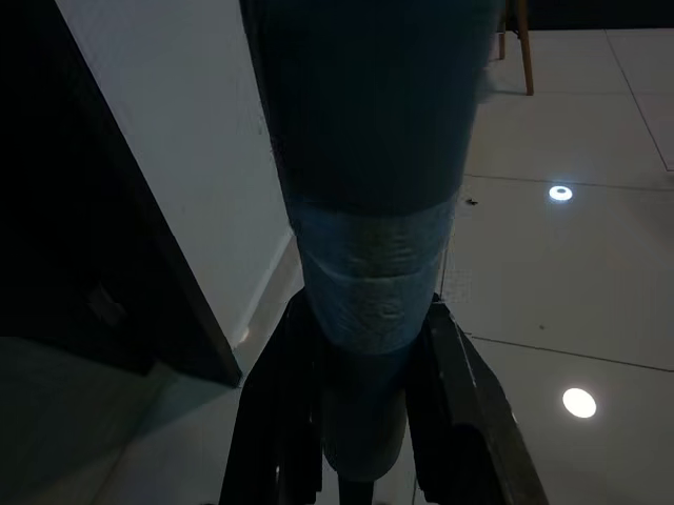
the surface at [91, 438] depth (centimeters) = 81
the surface at [492, 293] camera depth (centimeters) = 91
the surface at [379, 395] camera distance (centimeters) = 8
the surface at [342, 334]/the surface at [184, 184] farther from lens = surface at [184, 184]
3D dist the surface at [91, 438] to the surface at [184, 184] (centimeters) = 56
distance from camera to the surface at [59, 18] (centimeters) = 39
